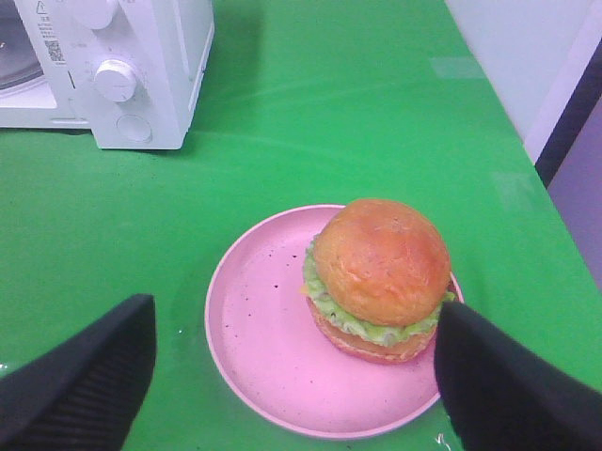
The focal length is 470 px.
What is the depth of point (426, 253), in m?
0.32
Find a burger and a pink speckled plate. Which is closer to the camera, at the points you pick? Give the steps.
Burger: at (380, 278), depth: about 31.6 cm
Pink speckled plate: at (267, 348), depth: about 37.5 cm
Comparison: 31.6 < 37.5
Closer: burger
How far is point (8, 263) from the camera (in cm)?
43.9
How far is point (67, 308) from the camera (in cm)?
40.6
